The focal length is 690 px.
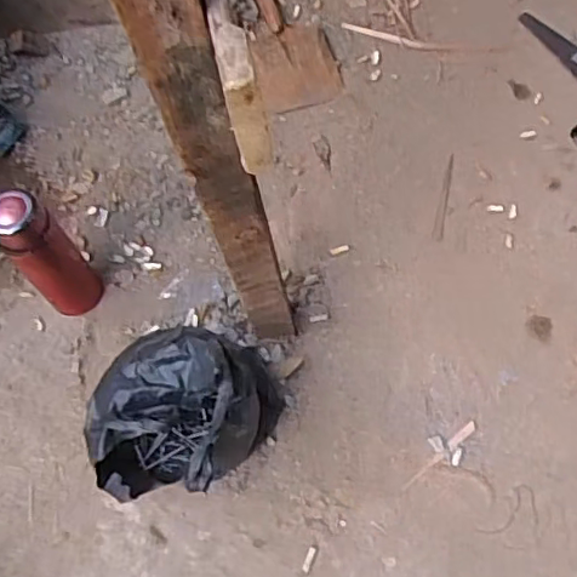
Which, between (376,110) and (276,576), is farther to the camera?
(376,110)

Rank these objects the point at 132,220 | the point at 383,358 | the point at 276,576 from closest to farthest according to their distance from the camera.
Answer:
the point at 276,576, the point at 383,358, the point at 132,220

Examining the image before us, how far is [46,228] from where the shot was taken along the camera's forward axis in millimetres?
892

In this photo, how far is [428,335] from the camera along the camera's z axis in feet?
3.279

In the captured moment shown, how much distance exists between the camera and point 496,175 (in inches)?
42.77

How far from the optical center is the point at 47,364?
1.012 m

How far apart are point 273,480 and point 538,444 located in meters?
0.359

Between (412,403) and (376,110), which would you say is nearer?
(412,403)

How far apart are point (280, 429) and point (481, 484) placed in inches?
10.86

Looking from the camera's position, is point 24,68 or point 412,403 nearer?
point 412,403

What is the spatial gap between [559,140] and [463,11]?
307 millimetres

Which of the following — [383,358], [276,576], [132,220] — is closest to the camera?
[276,576]

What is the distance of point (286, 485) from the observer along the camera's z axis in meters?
0.921

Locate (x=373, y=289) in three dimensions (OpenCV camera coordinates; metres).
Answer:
(0.128, 0.001, 1.035)

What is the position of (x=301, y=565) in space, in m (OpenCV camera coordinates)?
(0.016, 0.350, 0.878)

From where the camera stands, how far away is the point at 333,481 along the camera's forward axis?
3.018 ft

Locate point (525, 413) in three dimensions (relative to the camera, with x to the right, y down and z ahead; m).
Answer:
(0.323, 0.171, 0.938)

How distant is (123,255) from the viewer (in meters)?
1.072

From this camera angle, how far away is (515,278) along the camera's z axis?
3.347 feet

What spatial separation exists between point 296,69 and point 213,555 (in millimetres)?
779

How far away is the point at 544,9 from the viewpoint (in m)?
1.203

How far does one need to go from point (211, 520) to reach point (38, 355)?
353 mm

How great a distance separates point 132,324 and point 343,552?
435mm
